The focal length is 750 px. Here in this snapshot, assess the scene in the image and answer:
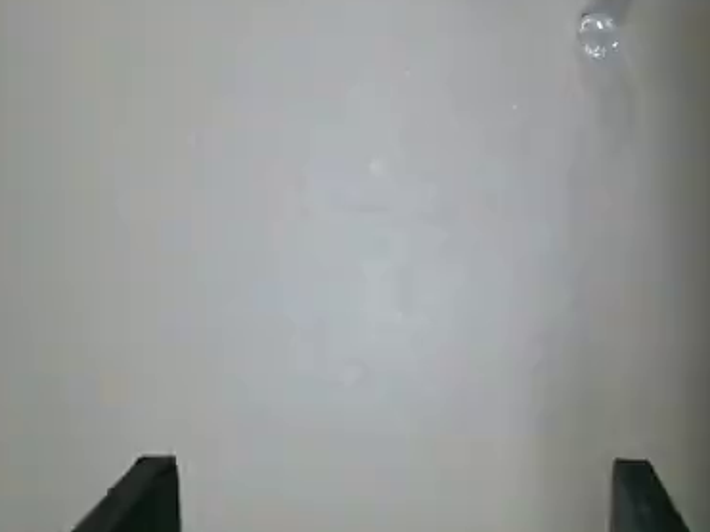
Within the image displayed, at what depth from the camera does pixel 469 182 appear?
542mm

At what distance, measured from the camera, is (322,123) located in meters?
0.556

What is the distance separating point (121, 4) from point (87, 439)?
37.6cm

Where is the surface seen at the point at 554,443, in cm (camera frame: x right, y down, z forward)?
(16.0, 14.2, 58.8)

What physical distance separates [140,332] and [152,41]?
23.8 cm

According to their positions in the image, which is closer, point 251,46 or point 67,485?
point 251,46

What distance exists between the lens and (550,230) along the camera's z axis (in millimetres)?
538

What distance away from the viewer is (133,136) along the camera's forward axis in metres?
0.596

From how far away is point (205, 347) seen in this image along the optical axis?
63.6cm

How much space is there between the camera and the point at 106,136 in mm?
601

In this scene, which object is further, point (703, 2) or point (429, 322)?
point (429, 322)

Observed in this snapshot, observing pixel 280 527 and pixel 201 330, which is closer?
pixel 201 330

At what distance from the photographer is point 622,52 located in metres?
0.489

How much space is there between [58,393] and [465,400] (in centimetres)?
35.8

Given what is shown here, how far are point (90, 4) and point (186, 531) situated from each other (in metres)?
0.455

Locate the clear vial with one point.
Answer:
[598, 33]

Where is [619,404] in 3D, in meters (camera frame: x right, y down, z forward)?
(0.206, 0.109, 0.565)

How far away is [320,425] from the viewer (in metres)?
0.633
